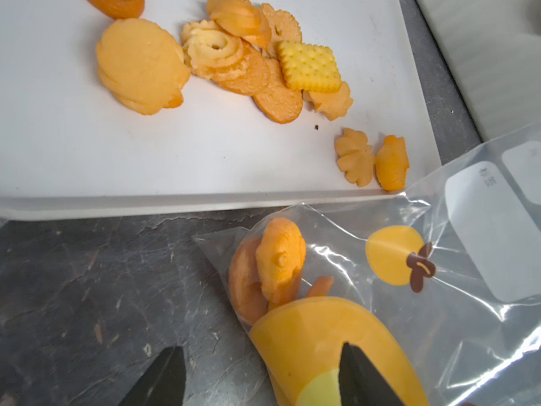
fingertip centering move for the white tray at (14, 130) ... left: 9.3 centimetres, up: 5.8 centimetres
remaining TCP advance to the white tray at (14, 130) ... 4.9 centimetres
